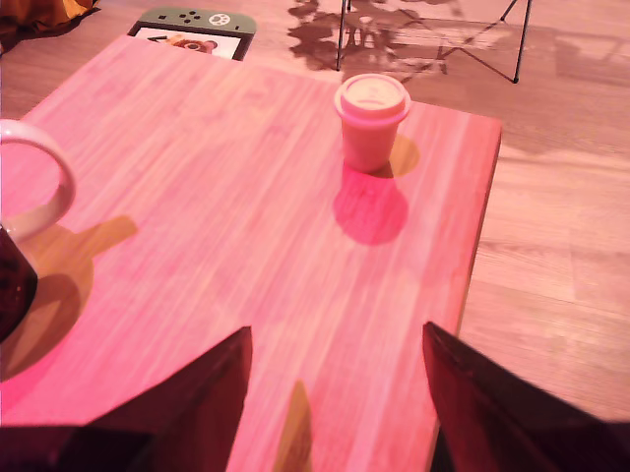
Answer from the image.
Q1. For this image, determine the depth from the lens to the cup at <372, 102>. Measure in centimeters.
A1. 20.8 centimeters

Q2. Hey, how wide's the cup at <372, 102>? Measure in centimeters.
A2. 3.1 centimeters

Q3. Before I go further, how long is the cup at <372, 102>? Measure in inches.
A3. 1.9 inches

